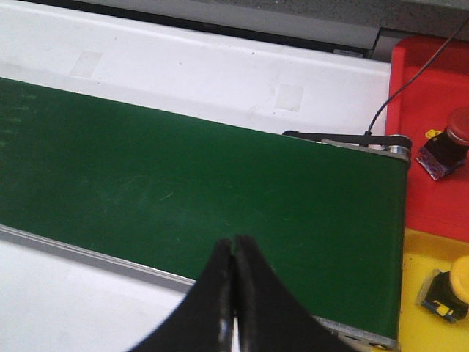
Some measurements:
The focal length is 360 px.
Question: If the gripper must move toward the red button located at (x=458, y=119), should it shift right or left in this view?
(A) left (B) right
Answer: (B) right

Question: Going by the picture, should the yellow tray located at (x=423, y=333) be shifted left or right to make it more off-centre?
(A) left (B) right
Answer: (B) right

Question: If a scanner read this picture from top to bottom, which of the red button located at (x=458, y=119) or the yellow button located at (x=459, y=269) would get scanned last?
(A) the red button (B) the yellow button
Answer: (B) the yellow button

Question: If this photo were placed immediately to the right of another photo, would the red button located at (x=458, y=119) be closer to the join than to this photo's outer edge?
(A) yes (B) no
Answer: (B) no

